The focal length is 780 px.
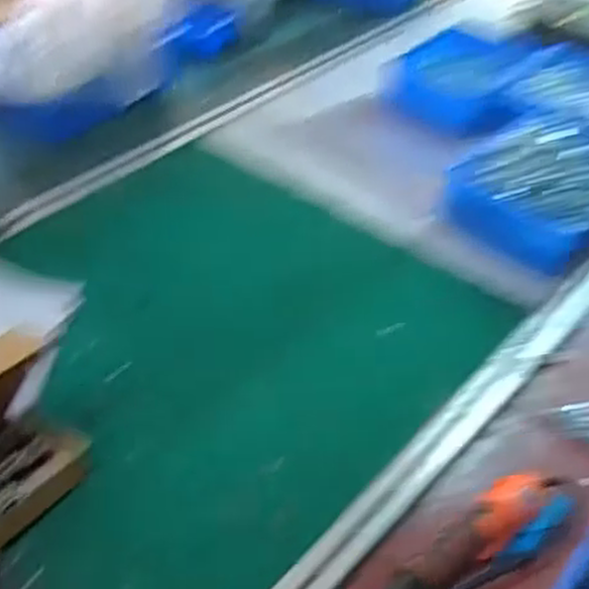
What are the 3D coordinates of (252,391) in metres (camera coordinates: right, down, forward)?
(-0.061, 0.143, 1.130)

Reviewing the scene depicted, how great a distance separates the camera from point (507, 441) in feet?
2.874

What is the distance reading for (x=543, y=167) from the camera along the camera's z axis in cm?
115.1

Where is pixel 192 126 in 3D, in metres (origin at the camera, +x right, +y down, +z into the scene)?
(-0.172, -0.269, 1.368)

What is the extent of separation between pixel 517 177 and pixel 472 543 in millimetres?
571

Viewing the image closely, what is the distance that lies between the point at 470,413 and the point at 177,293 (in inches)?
17.93

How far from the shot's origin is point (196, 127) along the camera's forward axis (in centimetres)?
137.0

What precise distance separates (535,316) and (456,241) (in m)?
0.160

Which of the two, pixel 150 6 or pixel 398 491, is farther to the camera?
pixel 150 6

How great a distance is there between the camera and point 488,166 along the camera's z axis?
3.716 feet

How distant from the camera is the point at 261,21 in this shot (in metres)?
1.587

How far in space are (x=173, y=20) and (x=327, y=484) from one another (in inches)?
30.16

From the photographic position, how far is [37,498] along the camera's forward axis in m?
0.704

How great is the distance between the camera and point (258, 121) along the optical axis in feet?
4.527

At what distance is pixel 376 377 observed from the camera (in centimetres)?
116.1

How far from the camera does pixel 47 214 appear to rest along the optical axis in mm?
1053

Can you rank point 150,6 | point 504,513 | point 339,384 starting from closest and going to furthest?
point 504,513
point 339,384
point 150,6

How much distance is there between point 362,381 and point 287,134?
0.442 meters

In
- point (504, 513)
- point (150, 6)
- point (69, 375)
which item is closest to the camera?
point (504, 513)

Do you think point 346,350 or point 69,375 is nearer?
point 69,375

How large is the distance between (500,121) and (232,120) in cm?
43.4

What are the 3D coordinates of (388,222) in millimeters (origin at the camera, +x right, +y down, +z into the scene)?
(138, -99, 1202)
